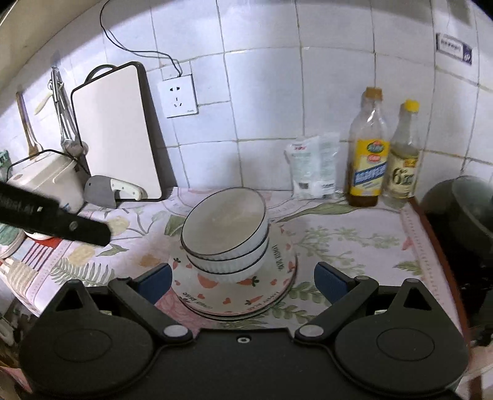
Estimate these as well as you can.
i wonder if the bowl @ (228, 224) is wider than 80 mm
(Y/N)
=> Y
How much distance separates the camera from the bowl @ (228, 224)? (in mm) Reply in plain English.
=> The bowl @ (228, 224) sits 298 mm from the camera.
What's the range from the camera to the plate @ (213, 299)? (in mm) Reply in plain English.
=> The distance between the lens and the plate @ (213, 299) is 314 mm.
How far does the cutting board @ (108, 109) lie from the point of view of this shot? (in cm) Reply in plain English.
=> The estimated depth of the cutting board @ (108, 109) from the camera is 46.6 cm.
